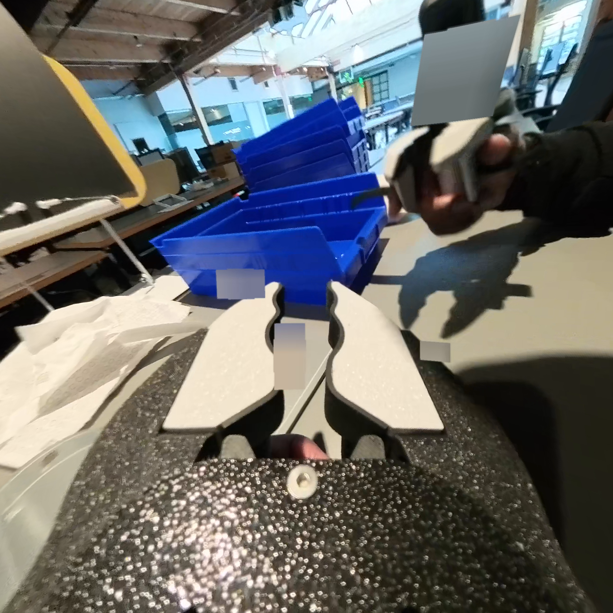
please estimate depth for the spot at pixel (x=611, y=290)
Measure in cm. 22.7 cm.
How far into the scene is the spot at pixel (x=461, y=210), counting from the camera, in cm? 25.3 cm.
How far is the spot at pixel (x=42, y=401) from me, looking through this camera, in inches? 9.9 in.
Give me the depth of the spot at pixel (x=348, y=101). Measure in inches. 26.0 in.
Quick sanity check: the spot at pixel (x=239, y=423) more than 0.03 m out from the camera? Yep.
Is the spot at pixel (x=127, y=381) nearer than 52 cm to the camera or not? Yep.
